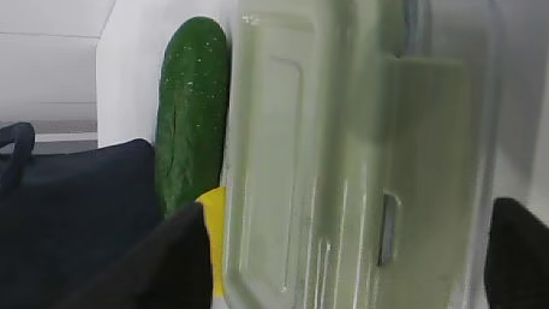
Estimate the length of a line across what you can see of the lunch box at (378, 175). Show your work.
Actual size ≈ 9.6 cm
Endpoints: (223, 167), (490, 181)
Size in pixels = √((490 − 223)² + (181 − 167)²) = 267 px
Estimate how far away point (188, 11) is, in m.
0.503
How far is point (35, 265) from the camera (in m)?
0.423
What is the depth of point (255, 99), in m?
0.198
